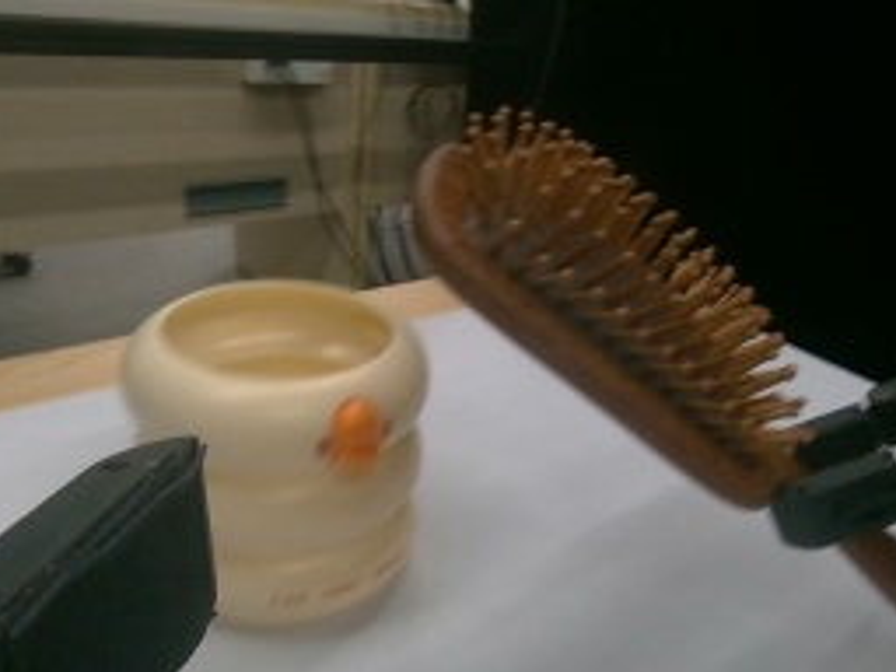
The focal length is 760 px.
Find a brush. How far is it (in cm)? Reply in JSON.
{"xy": [561, 250], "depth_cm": 18.8}
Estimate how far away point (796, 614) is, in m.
0.313
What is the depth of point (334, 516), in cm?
25.5
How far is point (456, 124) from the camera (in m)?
1.685
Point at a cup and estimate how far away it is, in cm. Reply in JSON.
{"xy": [323, 435], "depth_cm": 23.1}
